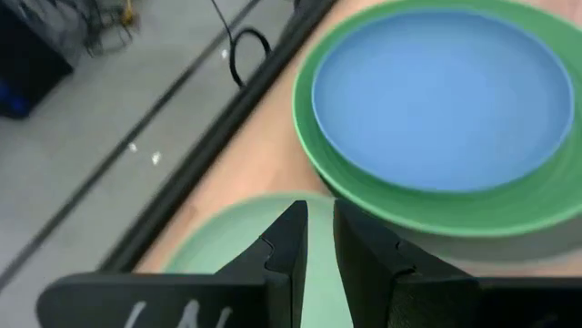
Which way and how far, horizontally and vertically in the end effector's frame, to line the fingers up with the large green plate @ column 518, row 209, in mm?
135 mm right and 34 mm down.
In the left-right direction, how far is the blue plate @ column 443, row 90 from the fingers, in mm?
124 mm right.
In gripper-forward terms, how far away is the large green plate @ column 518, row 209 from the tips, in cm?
7.1 cm.
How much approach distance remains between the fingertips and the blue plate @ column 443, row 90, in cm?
17.5 cm.
